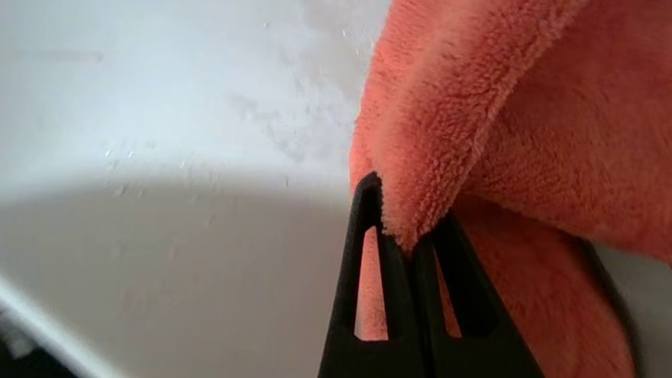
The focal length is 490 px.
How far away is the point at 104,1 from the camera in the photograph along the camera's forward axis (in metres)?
0.25

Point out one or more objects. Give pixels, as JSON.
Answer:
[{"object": "orange towel", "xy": [599, 97]}]

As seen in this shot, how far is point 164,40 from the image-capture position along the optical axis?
0.797 ft

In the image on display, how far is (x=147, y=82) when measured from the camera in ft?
0.84

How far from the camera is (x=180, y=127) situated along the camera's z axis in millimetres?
260

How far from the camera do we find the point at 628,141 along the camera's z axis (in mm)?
131

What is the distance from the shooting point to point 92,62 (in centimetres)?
26.3
